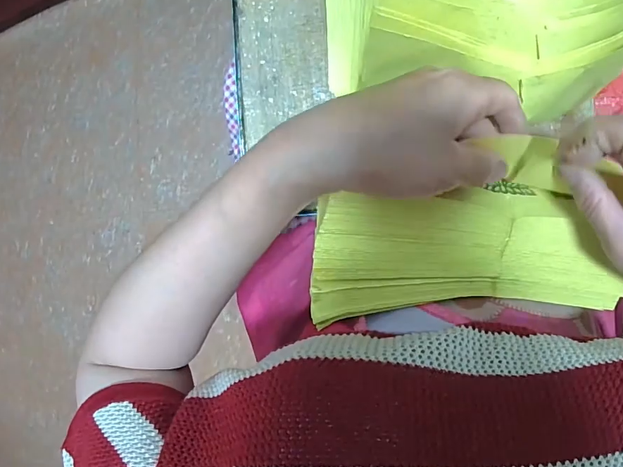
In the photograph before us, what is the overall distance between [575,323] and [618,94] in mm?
238

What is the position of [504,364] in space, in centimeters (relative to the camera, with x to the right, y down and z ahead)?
(9.7, 6.4, 19.4)

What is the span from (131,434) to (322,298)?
0.14 metres

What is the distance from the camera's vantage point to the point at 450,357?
0.20 meters

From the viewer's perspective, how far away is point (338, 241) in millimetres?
250

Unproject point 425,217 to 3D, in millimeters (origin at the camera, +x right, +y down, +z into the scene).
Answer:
(66, -10, 245)

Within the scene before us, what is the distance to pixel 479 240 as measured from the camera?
242mm

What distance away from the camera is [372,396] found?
0.18m

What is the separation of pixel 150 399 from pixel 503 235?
0.24 m

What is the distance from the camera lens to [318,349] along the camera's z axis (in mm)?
203

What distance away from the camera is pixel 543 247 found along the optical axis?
236 mm

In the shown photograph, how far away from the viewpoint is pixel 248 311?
16.33 inches

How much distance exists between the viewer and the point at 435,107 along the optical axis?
19.0cm

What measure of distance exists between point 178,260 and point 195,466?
0.11 meters

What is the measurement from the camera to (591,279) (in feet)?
0.78

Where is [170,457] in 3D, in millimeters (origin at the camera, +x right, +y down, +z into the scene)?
(-76, 110, 191)
